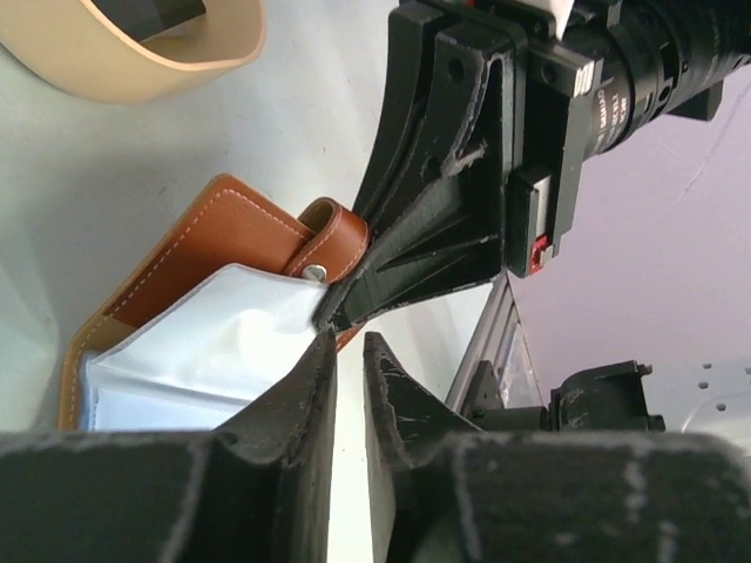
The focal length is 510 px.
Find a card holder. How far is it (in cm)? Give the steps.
Position in the image: (232, 229)
Endpoints: (69, 347), (329, 199)
Size in the image = √((329 − 69)² + (347 − 199)²) = 299 px
Real size ≈ 9.7 cm
Distance = focal length × real size ÷ size in the image = 510 × 9.7 ÷ 299 = 16.5 cm
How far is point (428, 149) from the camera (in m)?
0.170
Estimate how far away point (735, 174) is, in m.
0.559
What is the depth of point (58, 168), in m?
0.164
